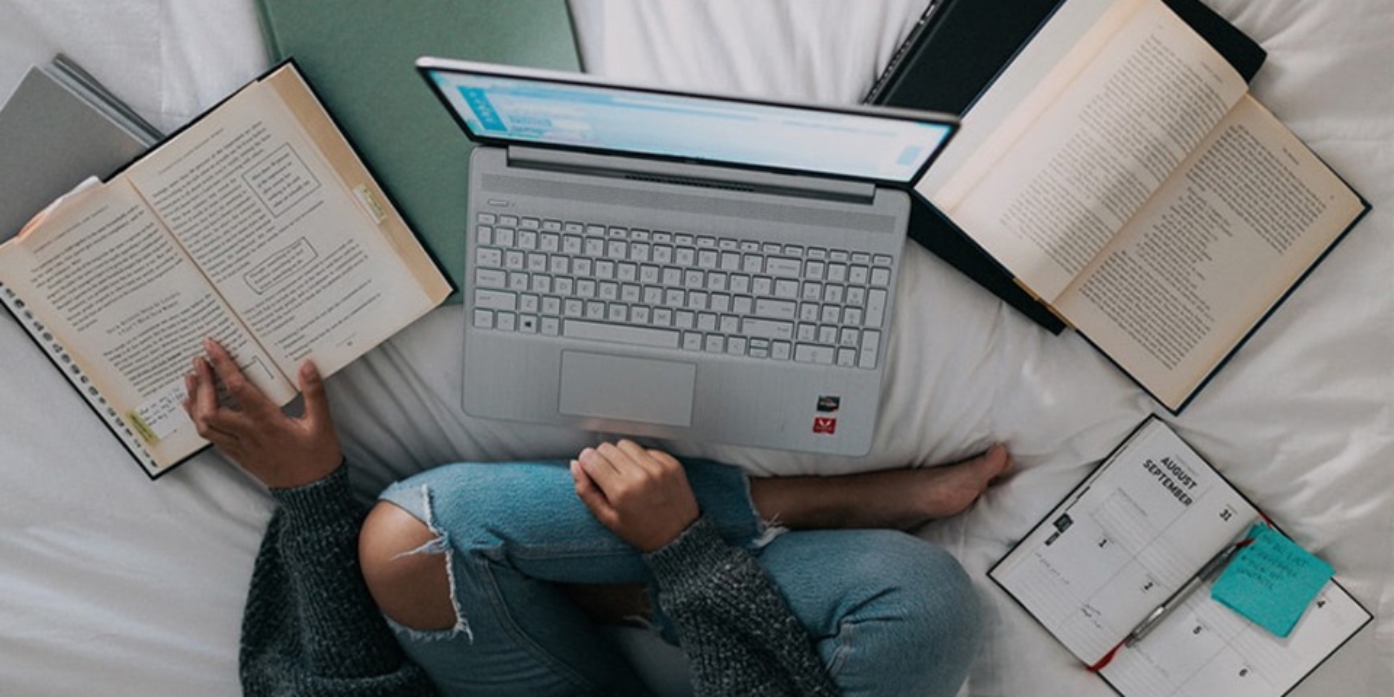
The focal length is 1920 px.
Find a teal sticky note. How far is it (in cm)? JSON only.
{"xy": [1271, 581], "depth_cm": 162.7}
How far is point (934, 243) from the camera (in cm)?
160.1
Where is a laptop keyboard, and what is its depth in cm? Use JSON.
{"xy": [680, 292], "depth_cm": 157.8}
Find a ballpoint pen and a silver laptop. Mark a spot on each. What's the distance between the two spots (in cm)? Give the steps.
Ballpoint pen: pixel (1182, 593), depth ≈ 164.4 cm
Silver laptop: pixel (678, 259), depth ≈ 157.0 cm
Gap in the image plane ≈ 51.5 cm
Depth gap = 164.4 - 157.0 = 7.4 cm
Straight-line distance = √(gap in the image plane² + depth gap²) = √(51.5² + 7.4²) = 52.0 cm
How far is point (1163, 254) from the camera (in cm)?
160.3
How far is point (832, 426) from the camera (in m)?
1.592
